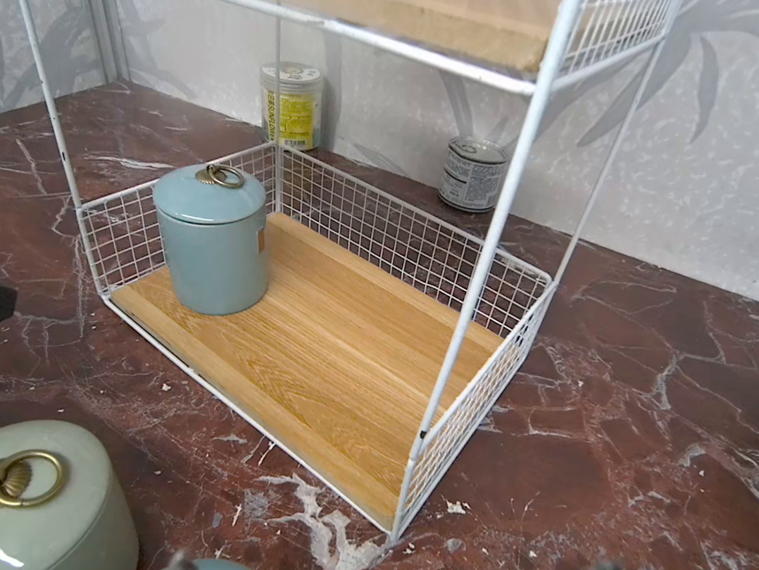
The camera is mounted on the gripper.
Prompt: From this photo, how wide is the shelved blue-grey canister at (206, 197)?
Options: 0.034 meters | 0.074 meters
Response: 0.074 meters

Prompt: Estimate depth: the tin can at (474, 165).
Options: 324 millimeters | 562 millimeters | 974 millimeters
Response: 562 millimeters

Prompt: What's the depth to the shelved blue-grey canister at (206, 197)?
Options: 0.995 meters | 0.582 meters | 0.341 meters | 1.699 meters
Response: 0.341 meters

